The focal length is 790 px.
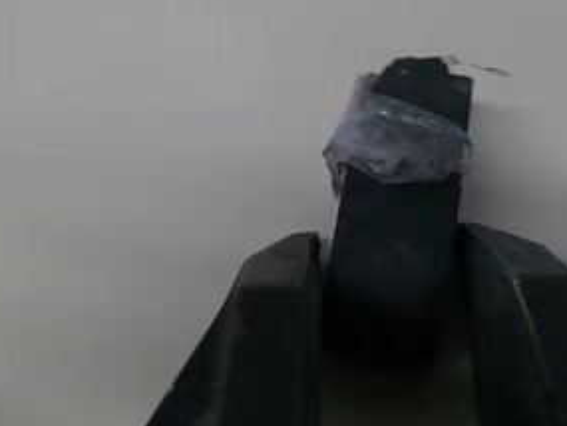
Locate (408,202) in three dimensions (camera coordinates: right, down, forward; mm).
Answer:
(15, -1, 91)

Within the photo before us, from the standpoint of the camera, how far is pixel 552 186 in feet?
0.353

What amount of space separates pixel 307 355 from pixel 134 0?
82 millimetres

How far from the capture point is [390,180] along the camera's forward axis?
3.60 inches

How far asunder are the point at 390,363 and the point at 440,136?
2.7 cm

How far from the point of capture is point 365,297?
0.293 ft

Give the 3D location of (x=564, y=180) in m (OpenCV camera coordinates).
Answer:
(0.039, -0.005, 0.108)

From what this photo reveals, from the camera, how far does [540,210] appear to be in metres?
0.106

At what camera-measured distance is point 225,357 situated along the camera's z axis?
0.234 ft

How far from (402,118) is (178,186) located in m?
0.036

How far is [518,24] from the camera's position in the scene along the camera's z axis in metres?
0.121

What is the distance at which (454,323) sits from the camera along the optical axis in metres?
0.097

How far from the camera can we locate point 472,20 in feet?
0.398

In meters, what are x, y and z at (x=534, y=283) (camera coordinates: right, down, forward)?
(0.024, 0.007, 0.074)

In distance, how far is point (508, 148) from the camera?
0.363ft
